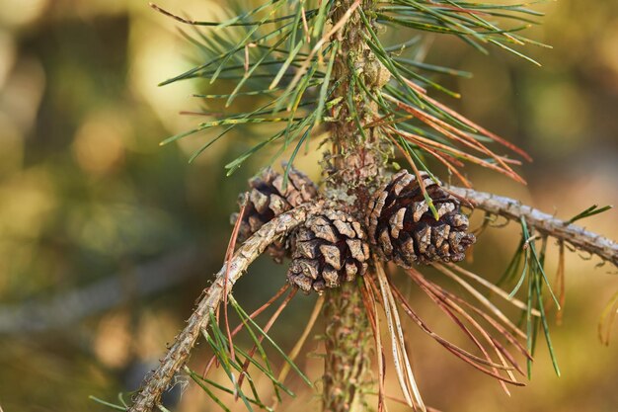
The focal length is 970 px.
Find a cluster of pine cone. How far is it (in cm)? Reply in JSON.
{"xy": [350, 237], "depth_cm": 38.8}
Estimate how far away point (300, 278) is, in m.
0.387
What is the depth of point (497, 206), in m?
0.422
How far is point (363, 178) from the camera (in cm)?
40.6
